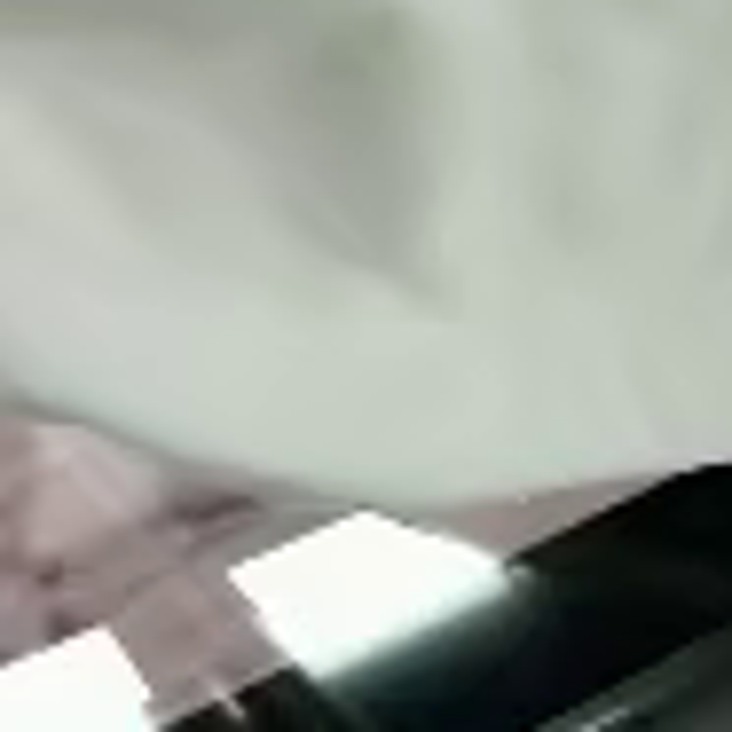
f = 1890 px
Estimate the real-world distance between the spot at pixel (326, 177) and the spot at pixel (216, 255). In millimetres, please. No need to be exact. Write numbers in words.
twenty-one millimetres
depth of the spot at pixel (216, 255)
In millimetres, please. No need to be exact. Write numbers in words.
two hundred seventy-eight millimetres
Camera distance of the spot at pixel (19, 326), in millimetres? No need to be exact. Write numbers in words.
two hundred sixty-two millimetres
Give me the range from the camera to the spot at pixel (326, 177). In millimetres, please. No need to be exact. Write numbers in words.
two hundred eighty-four millimetres
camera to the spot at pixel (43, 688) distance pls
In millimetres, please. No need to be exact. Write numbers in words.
two hundred ninety-three millimetres
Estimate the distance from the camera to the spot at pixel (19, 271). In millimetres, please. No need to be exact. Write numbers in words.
two hundred sixty millimetres
